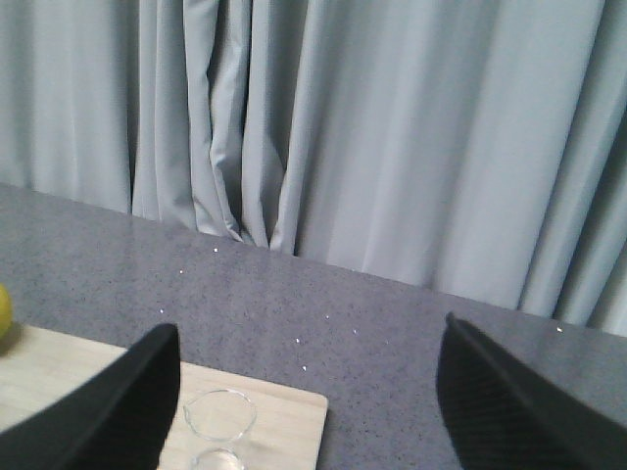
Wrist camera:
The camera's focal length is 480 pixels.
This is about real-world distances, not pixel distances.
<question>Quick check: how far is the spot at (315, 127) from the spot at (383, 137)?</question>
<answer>About 9.9 cm, straight-line.</answer>
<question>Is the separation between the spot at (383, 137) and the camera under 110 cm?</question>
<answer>Yep.</answer>
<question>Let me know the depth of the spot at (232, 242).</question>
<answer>The spot at (232, 242) sits about 76.9 cm away.</answer>
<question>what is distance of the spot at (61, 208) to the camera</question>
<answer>It's 78.7 cm away.</answer>
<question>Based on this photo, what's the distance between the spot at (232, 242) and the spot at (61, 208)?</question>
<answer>Approximately 28.7 cm.</answer>
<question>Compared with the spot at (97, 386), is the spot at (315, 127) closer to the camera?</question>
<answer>Nope.</answer>
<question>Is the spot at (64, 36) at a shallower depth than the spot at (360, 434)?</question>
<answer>Nope.</answer>
